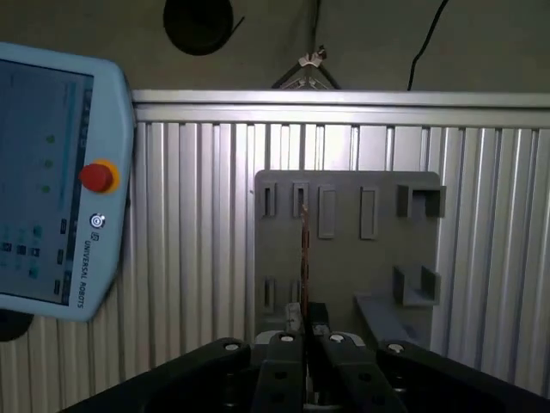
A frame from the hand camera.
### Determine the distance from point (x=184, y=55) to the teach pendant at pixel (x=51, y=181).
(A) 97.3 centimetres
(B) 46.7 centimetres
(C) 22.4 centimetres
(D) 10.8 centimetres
(A) 97.3 centimetres

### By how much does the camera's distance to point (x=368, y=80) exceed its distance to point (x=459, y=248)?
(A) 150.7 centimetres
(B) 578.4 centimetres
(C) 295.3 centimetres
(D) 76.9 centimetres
(D) 76.9 centimetres

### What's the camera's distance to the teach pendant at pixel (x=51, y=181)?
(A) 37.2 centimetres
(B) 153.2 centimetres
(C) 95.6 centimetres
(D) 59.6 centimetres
(A) 37.2 centimetres

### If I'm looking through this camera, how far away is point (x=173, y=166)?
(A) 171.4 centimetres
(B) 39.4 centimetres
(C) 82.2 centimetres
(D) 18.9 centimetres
(B) 39.4 centimetres

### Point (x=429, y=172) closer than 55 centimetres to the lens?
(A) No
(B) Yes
(B) Yes

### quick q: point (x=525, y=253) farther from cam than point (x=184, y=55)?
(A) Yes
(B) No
(B) No

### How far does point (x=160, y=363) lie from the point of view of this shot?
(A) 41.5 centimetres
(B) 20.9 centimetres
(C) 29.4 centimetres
(A) 41.5 centimetres

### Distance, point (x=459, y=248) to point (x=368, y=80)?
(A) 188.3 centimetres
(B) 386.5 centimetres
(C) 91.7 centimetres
(C) 91.7 centimetres

